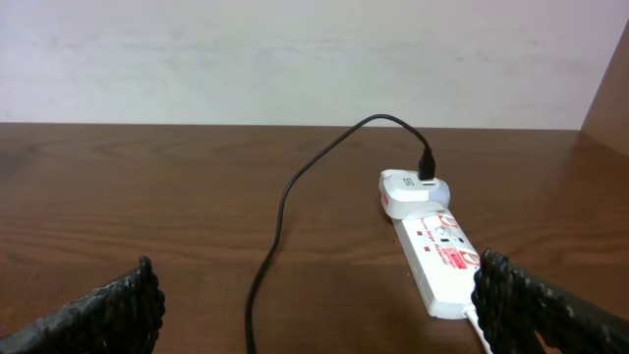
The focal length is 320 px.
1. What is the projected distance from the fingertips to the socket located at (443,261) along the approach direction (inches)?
about 6.5 inches
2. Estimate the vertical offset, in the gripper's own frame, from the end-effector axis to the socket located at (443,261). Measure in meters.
down: 0.124 meters
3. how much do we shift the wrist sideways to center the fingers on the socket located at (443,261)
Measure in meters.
right: 0.122 meters
